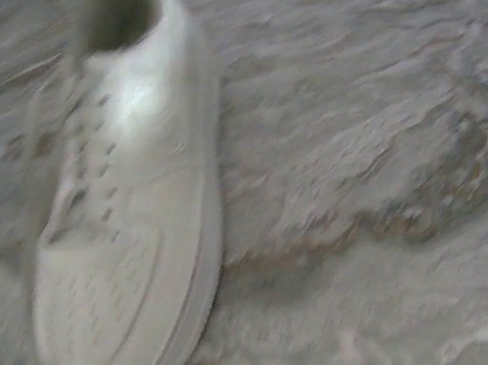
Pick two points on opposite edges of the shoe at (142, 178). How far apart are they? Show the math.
Real size ≈ 9.9 cm
Endpoints: (59, 173), (217, 184)
Size in the image = √((217 - 59)² + (184 - 173)²) = 158 px
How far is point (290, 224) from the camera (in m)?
0.301
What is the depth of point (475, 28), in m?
0.336
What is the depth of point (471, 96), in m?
0.312
